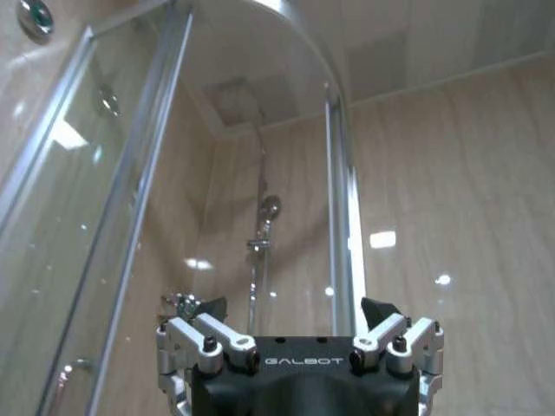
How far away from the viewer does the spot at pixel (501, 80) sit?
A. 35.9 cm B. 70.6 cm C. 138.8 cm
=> C
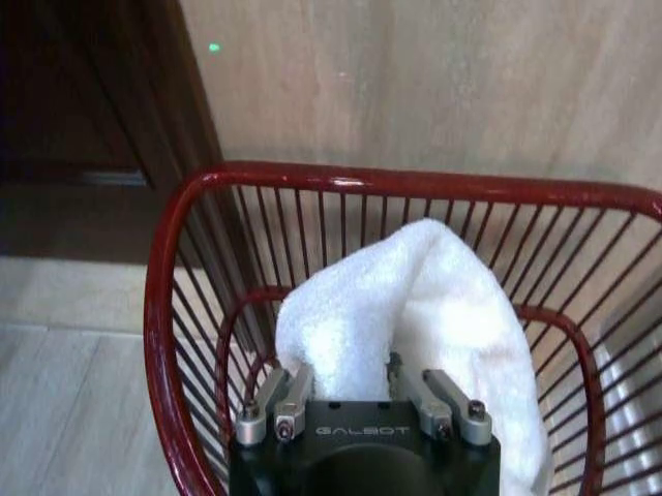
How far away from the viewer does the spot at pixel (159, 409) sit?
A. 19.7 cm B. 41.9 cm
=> A
